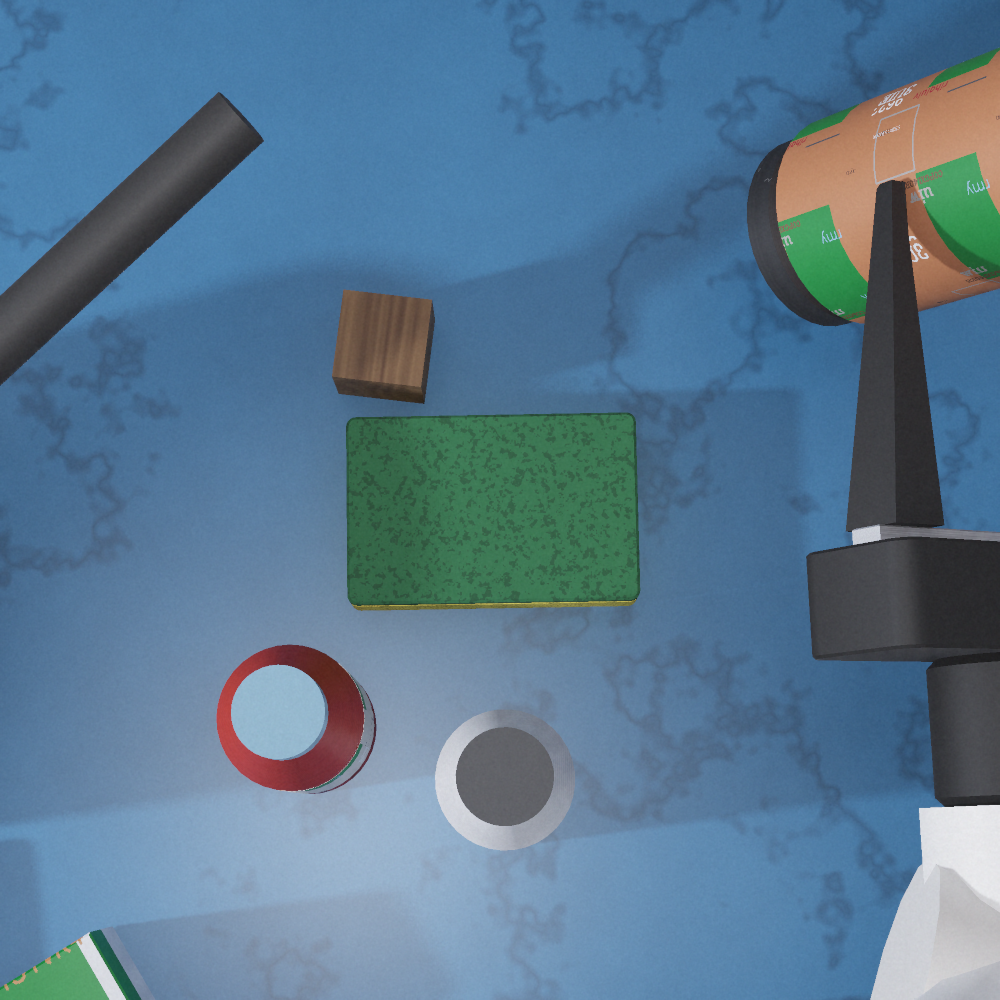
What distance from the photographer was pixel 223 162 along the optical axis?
0.730m

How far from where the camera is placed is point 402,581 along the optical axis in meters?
0.803

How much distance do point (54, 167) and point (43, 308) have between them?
0.136 m

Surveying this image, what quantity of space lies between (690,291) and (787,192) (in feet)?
0.337

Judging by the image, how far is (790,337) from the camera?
2.761 ft

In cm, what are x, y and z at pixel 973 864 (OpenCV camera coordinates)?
(14.4, 11.1, 67.2)

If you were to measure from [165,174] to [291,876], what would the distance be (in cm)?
26.2

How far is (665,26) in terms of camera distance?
2.821 feet

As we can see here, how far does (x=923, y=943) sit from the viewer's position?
67.0cm

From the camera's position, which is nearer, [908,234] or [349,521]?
[908,234]

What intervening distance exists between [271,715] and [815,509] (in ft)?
0.784

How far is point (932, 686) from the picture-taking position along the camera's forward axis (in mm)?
699

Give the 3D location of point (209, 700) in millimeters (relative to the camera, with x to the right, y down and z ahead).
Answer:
(-108, 75, 823)

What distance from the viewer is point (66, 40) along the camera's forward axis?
0.860 m

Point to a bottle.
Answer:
[505, 779]

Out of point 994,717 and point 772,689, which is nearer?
point 994,717

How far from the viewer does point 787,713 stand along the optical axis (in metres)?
0.821

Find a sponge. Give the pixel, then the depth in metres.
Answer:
(492,511), 0.806 metres

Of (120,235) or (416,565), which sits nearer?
(120,235)
